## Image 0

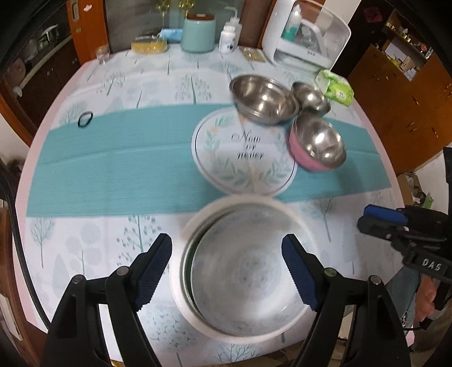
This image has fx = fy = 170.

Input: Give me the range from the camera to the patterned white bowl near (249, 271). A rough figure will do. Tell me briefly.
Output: About 0.22 m from the camera.
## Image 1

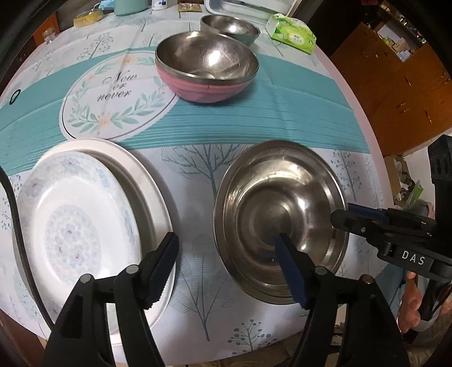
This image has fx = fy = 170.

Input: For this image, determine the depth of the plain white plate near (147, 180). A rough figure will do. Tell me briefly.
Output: That's 0.15 m.
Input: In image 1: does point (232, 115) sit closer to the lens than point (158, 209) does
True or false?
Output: False
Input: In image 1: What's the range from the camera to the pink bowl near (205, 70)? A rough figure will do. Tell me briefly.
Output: It's 0.18 m away.
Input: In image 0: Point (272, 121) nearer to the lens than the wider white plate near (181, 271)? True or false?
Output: False
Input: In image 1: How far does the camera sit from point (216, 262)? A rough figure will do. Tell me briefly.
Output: I'd say 0.16 m.
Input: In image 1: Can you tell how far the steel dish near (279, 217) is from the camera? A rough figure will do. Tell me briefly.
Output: About 0.18 m from the camera.
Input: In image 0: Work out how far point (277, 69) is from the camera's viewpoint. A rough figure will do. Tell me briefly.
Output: Point (277, 69) sits about 0.45 m away.
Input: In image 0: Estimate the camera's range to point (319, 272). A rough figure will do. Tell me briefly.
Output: Looks like 0.07 m.
